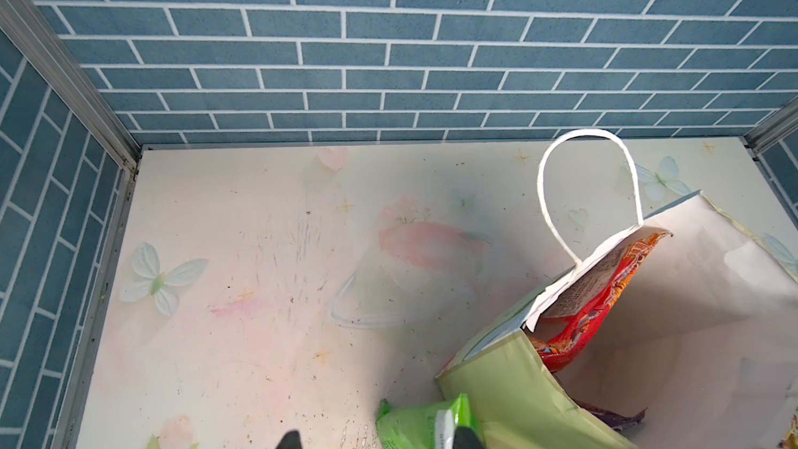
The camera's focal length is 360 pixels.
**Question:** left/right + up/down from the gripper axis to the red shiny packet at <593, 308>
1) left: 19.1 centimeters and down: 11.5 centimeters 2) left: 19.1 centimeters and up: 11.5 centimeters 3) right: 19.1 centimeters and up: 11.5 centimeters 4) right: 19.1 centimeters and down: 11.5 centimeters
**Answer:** 4

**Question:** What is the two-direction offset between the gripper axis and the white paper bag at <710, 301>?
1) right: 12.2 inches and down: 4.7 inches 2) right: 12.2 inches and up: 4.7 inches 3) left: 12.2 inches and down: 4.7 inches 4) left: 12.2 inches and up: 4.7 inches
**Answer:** 1

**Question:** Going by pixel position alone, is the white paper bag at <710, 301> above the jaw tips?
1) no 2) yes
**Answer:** 2

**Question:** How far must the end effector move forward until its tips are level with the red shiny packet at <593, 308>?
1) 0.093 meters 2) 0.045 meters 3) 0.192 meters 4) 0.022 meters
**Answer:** 3

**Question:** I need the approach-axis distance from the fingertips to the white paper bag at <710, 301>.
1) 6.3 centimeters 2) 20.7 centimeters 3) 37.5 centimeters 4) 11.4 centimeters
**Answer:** 2

